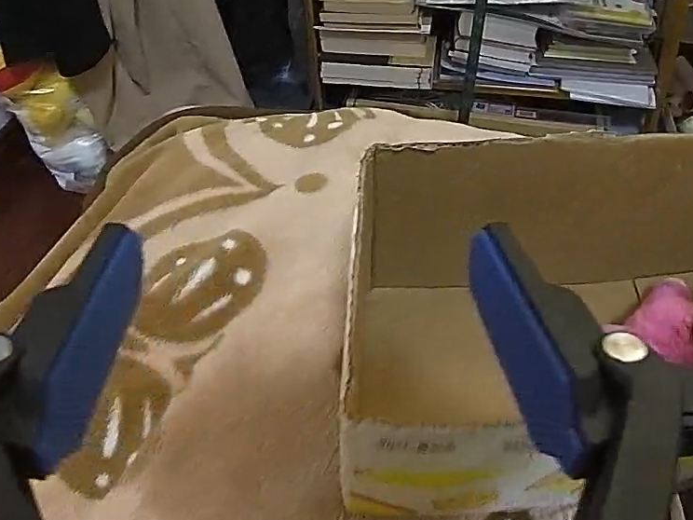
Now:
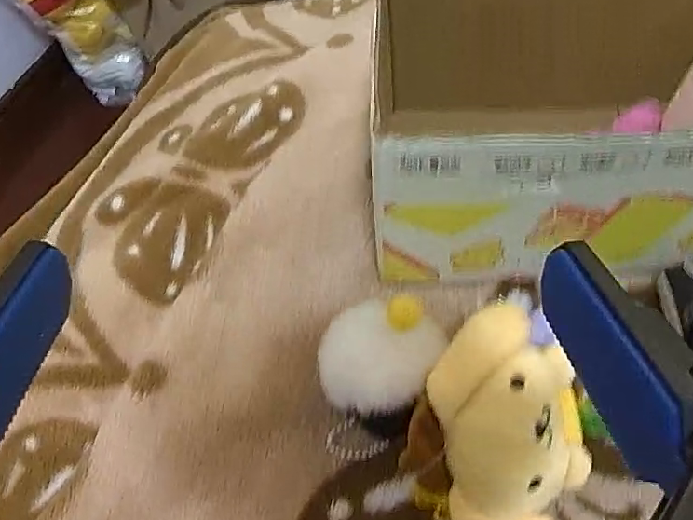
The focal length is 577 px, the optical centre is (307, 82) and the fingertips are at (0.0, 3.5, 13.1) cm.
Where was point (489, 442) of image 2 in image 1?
out of view
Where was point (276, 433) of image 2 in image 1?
out of view
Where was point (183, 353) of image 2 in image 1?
out of view
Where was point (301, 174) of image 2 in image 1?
[257, 359]
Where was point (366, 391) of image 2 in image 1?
out of view
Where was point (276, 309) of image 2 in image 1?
out of view
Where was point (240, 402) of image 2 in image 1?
out of view
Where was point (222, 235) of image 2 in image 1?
[160, 428]
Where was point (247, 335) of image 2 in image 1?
out of view
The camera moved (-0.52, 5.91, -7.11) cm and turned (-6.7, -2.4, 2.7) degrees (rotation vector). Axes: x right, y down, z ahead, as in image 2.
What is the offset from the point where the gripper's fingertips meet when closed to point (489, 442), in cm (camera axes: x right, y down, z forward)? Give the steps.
In image 1: out of view, so can't triangulate
Depth by eye ≈ 18.8 cm
Right of the camera ≈ 7.2 cm
Down from the camera ≈ 14.3 cm
Offset = (right, down, depth) − fingertips = (7.2, 14.3, 18.8) − (0.0, 3.5, 13.1) = (7.2, 10.8, 5.7) cm
Would the fingertips close on that exact spot? no
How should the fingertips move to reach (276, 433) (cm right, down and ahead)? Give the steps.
In image 1: out of view, so can't triangulate
Depth by eye ≈ 24.5 cm
Right of the camera ≈ -1.5 cm
Down from the camera ≈ 17.3 cm
Offset = (right, down, depth) − fingertips = (-1.5, 17.3, 24.5) − (0.0, 3.5, 13.1) = (-1.5, 13.8, 11.4) cm
Would the fingertips close on that exact spot? no
